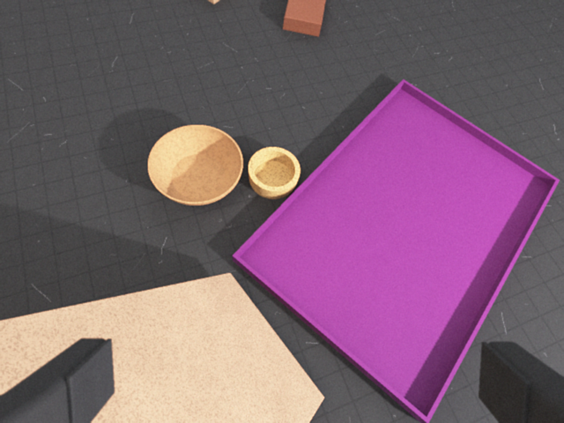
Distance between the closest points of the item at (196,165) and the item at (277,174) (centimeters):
0.9
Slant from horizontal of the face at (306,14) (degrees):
0
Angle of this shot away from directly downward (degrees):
27
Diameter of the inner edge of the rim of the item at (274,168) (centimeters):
4.4
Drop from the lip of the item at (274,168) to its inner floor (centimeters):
1.7
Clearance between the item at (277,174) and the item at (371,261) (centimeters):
0.4
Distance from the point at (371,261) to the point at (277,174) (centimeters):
13.5
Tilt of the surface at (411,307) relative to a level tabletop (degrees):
0
